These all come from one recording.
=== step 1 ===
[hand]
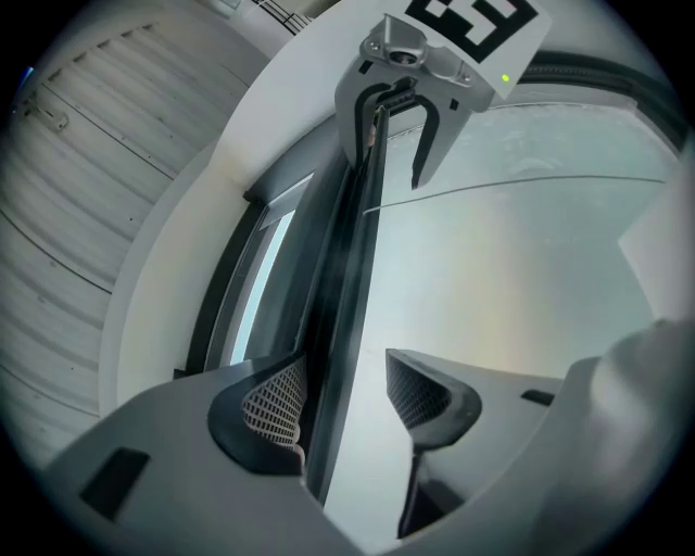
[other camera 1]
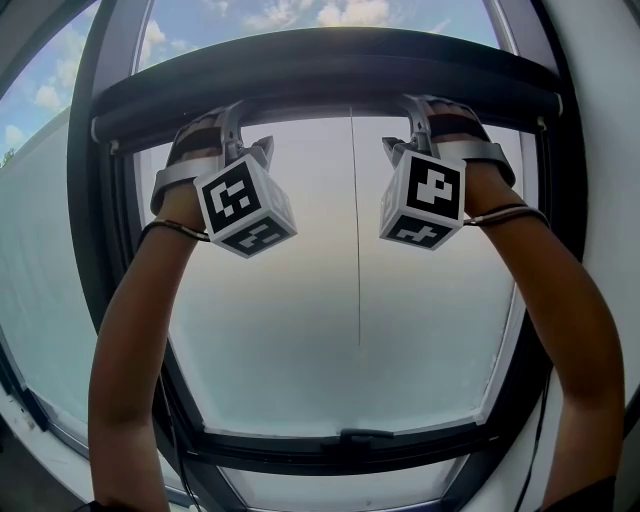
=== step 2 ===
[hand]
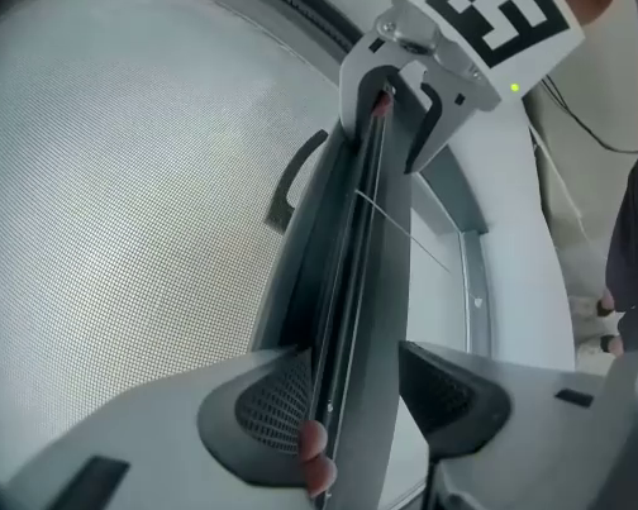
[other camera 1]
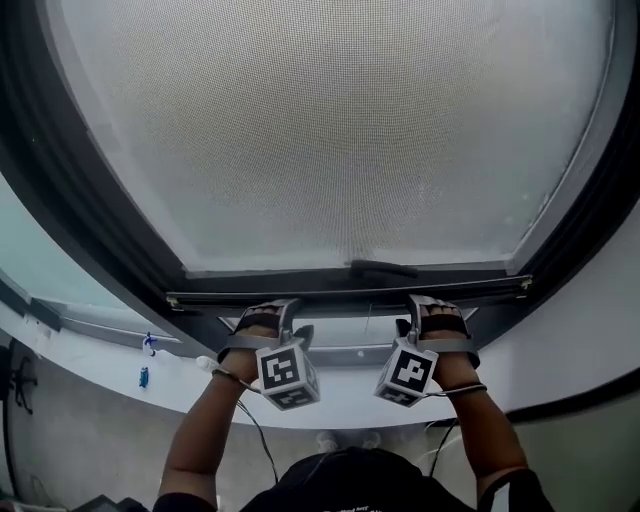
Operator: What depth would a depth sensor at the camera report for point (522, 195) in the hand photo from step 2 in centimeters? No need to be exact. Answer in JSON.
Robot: {"estimate_cm": 42}
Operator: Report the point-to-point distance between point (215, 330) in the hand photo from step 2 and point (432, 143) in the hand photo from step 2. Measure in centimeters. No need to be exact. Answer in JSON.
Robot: {"estimate_cm": 24}
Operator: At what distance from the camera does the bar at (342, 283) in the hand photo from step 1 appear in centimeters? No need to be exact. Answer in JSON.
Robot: {"estimate_cm": 13}
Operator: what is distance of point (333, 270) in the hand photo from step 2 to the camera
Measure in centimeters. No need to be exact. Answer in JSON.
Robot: {"estimate_cm": 13}
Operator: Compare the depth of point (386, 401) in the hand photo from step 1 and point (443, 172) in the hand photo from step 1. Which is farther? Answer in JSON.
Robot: {"estimate": "point (443, 172) in the hand photo from step 1"}
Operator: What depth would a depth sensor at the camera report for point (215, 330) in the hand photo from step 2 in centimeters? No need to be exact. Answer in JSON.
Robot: {"estimate_cm": 15}
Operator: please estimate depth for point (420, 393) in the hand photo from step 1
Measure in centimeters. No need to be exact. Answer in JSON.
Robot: {"estimate_cm": 7}
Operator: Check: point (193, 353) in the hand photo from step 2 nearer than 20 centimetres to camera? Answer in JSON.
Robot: {"estimate": true}
